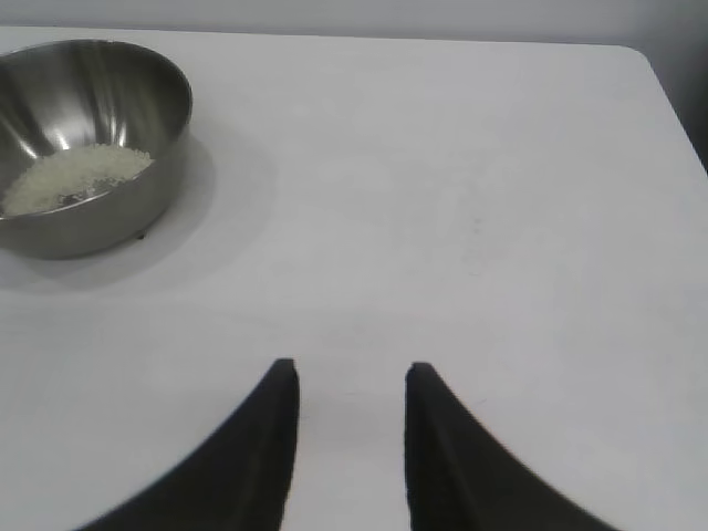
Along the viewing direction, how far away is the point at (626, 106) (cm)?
54.9 cm
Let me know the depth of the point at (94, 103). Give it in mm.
490 mm
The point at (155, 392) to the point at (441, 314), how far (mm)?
194 mm
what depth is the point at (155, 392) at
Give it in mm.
358 mm
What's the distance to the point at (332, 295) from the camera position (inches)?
16.0 in
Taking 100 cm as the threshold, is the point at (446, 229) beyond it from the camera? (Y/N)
N
